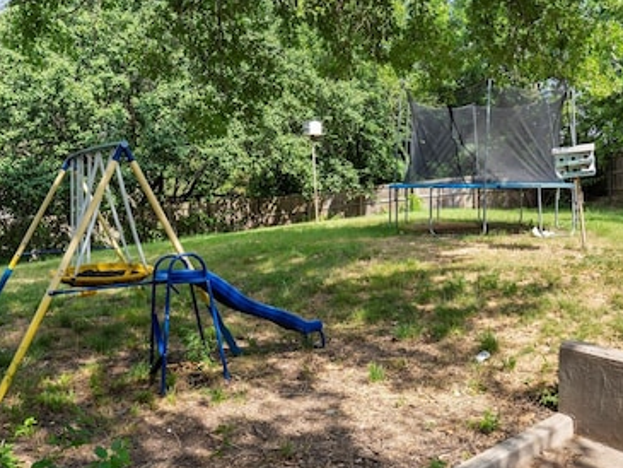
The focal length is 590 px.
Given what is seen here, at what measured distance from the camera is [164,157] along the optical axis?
16041 millimetres

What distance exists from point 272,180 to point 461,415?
16420mm

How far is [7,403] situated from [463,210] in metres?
14.0

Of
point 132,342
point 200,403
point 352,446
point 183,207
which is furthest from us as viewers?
point 183,207

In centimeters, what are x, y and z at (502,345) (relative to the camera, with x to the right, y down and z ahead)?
(123, 71, 373)

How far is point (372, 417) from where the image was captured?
2867mm

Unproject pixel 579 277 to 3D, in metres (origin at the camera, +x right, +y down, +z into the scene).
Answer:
(2.47, 0.40, 5.25)

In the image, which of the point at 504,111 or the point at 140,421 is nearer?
the point at 140,421

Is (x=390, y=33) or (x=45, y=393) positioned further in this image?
(x=390, y=33)

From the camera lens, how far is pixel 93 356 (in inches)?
158

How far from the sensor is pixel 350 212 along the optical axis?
19.5 m

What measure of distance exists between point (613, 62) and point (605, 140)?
8.11 ft

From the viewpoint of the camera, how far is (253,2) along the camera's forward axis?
5.89 metres

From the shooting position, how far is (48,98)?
14.6m

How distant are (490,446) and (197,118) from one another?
4579 millimetres

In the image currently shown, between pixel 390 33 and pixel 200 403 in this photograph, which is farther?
pixel 390 33

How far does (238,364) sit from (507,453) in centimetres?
187

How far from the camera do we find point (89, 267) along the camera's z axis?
4017mm

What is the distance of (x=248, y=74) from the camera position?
6.18 metres

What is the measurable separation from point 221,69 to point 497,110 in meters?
5.44

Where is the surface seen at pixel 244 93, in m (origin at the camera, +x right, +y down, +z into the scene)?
(-0.68, -1.47, 6.15)

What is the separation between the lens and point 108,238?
201 inches

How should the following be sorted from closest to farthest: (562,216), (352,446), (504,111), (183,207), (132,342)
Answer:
(352,446) → (132,342) → (504,111) → (562,216) → (183,207)
